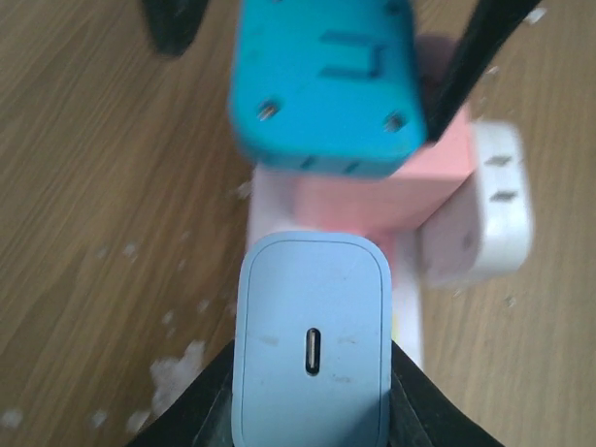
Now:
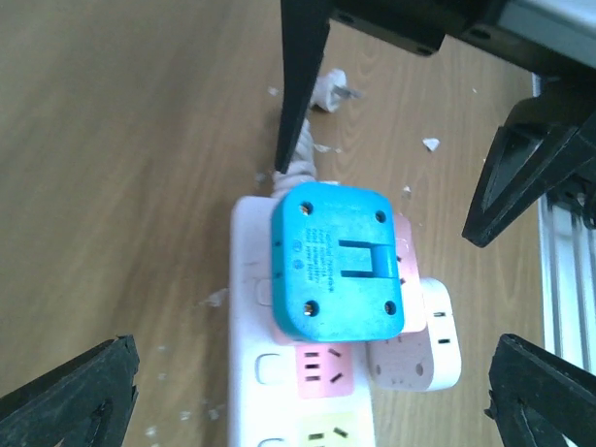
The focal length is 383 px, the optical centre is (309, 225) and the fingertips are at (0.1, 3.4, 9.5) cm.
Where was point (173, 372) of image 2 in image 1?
[194, 261]
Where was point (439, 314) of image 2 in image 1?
[497, 162]
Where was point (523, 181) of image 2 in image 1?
out of view
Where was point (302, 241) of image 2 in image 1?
[265, 30]
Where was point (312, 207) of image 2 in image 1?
out of view
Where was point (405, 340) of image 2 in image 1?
[452, 210]
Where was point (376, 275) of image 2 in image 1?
[376, 80]
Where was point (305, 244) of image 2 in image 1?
[269, 34]
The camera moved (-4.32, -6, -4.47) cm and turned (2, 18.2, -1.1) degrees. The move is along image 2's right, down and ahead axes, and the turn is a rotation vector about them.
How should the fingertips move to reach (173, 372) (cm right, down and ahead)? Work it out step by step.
Match in image 1: (194, 261)
Lens distortion: small
Without the rotation = (194, 261) rotated by (-2, -18.2, 1.1) degrees = (40, 278)
Parallax in x = 40 - 173 = -133 px
Pixels from centre = 40 - 309 = -269 px
Depth = (focal length × move right - pixels from centre × move ahead) / parallax = (383 × (-4.32) - (-269) × (-4.47)) / (-133) = (-1654.56 - 1202.43) / (-133) = -2856.99 / (-133) = 21.5 cm
Right of the camera ≈ -7.7 cm
Down from the camera ≈ 8.4 cm
Offset = (right, down, depth) - fingertips = (-7.7, 8.4, 21.5) - (0.1, 3.4, 9.5) = (-7.8, 5.0, 12.0) cm
If I closed now, would that point be between the fingertips? no
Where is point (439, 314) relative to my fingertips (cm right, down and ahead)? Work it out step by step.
Match in image 1: (497, 162)
Lens distortion: small
Without the rotation = (497, 162) rotated by (-2, -18.2, 1.1) degrees = (363, 183)
Parallax in y = 183 - 314 = -131 px
Pixels from centre = 183 - 225 = -42 px
Depth = (focal length × move down - pixels from centre × move ahead) / parallax = (383 × (-6) - (-42) × (-4.47)) / (-131) = (-2298 - 187.74) / (-131) = -2485.74 / (-131) = 19.0 cm
Right of the camera = (x - centre x) × depth / focal length = (439 - 309) × 19.0 / 383 = 6.4 cm
Down from the camera = (y - centre y) × depth / focal length = (314 - 225) × 19.0 / 383 = 4.4 cm
Offset = (right, down, depth) - fingertips = (6.4, 4.4, 19.0) - (0.1, 3.4, 9.5) = (6.3, 1.0, 9.5) cm
If I closed now, would that point be between the fingertips? no
